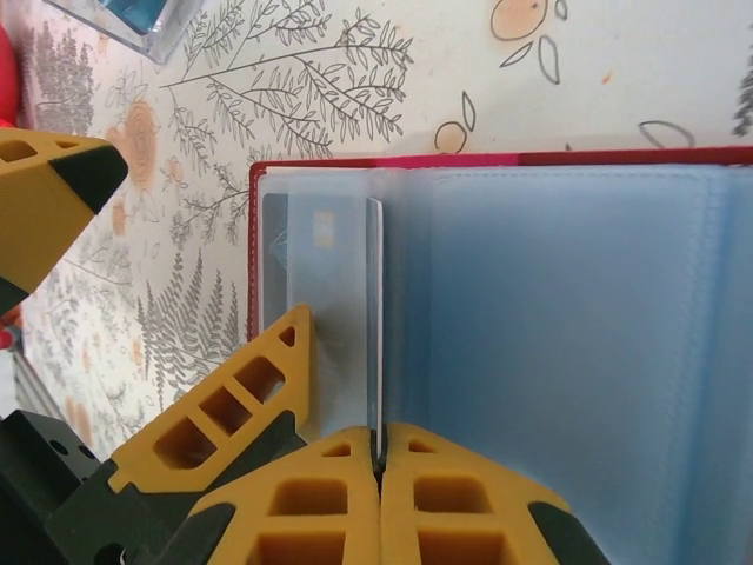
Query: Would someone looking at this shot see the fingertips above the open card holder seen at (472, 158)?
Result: No.
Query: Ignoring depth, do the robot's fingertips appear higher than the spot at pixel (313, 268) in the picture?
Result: No.
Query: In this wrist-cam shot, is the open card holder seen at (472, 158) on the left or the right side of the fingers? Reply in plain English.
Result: Pretty sure it's right.
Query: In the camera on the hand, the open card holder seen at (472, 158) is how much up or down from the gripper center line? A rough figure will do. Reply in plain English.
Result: Should be 50 millimetres up.
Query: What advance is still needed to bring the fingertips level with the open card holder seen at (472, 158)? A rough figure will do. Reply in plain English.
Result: Something like 41 millimetres.
